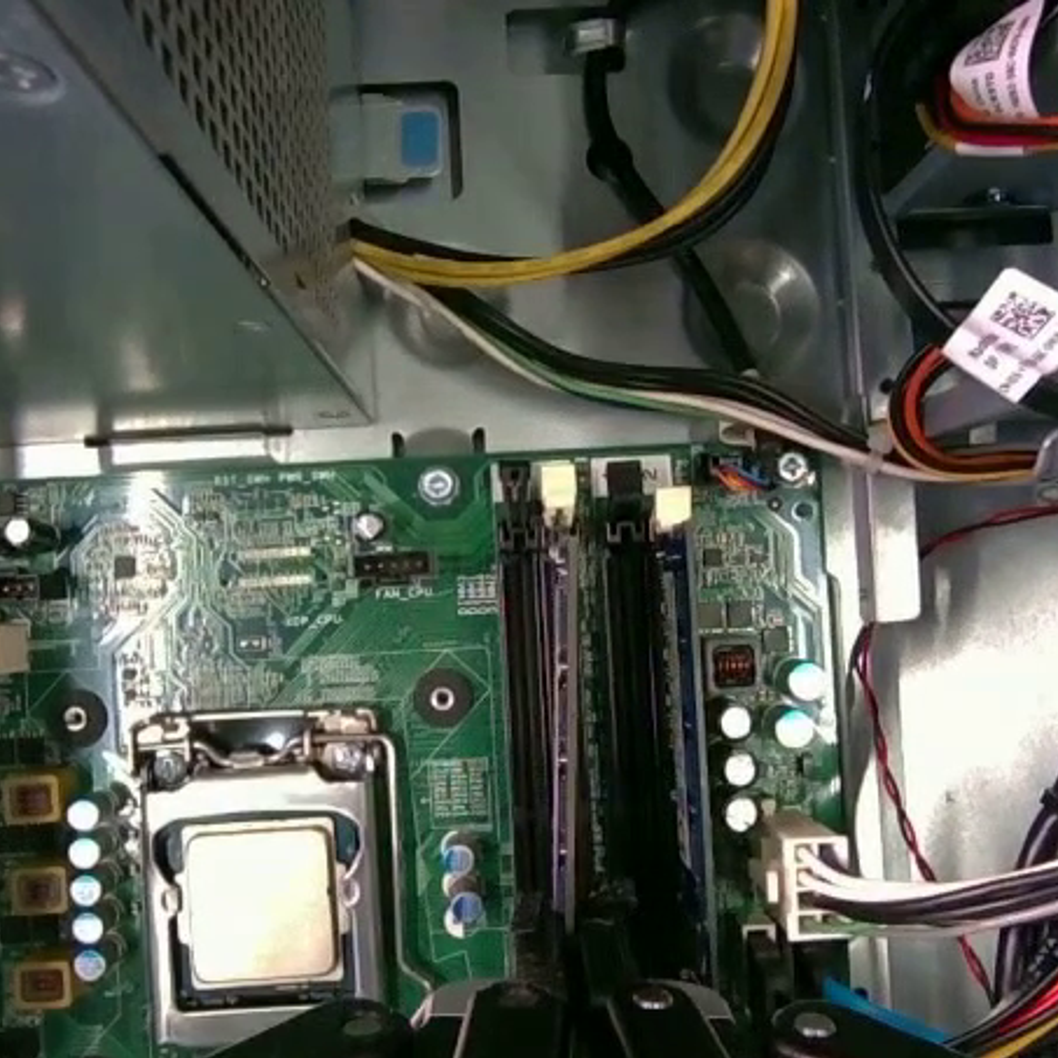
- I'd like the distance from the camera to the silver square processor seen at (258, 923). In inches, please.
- Estimated at 7.2 in.
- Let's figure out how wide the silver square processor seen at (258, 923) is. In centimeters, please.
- 3.1 cm
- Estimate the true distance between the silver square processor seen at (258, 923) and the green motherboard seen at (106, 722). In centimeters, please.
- Looks like 5.1 cm.
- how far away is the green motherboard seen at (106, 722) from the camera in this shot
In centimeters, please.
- Looks like 18.8 cm.
